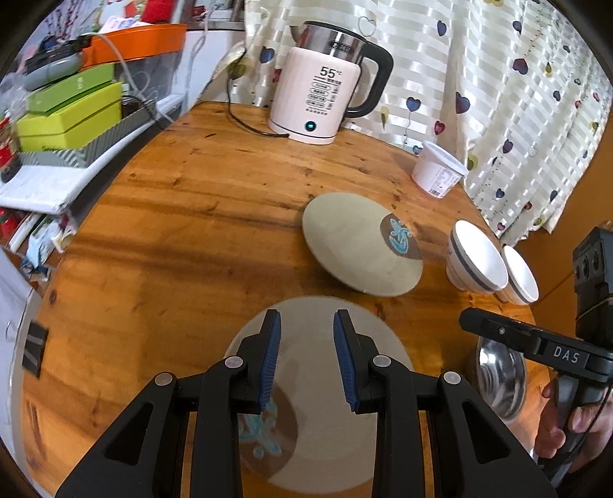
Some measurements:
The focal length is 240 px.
1. Depth reading at the surface at (332, 151)? (Unit: millimeters)
About 417 millimetres.
2. Please tell me the depth of the surface at (165, 152) as seen from the camera. (Unit: millimeters)
About 285 millimetres.
3. How far is the surface at (307, 74) from me, looking through this camera? (Unit: millimeters)
About 307 millimetres.
4. How far into the scene is the surface at (444, 128), counting from the camera? (Unit: millimeters)
About 558 millimetres.
5. What depth does the camera see the surface at (228, 374) at? (Unit: millimeters)
About 71 millimetres.
6. How far are the surface at (389, 258) and the surface at (307, 74) from each other? (Unit: millimeters)
About 324 millimetres.
